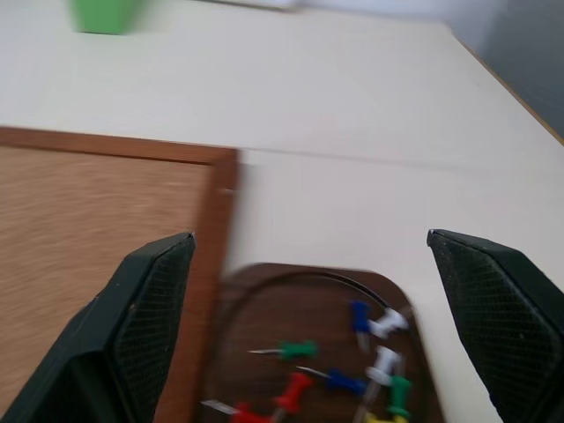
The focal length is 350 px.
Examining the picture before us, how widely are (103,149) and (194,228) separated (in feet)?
0.297

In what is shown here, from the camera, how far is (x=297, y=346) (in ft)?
0.477

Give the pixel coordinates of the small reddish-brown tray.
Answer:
(300, 316)

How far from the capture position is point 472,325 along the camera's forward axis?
0.264 feet

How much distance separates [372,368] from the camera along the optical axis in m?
0.141

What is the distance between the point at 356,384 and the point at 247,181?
129 mm

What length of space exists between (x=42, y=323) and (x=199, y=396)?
7.0cm

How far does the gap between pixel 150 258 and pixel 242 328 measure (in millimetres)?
83

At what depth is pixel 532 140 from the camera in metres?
0.300

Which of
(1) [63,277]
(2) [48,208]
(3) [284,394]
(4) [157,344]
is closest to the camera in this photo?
(4) [157,344]

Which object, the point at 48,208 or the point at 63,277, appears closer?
the point at 63,277

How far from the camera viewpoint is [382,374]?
0.455 feet

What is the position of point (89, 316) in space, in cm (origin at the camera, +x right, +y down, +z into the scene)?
(-3.3, 1.9, 6.1)

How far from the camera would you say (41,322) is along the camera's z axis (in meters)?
0.137

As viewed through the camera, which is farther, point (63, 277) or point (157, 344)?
point (63, 277)

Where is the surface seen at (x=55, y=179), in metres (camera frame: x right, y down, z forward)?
(-0.127, -0.019, 0.196)

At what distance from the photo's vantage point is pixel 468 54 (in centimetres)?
44.1

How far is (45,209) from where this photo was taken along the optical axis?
0.180 meters
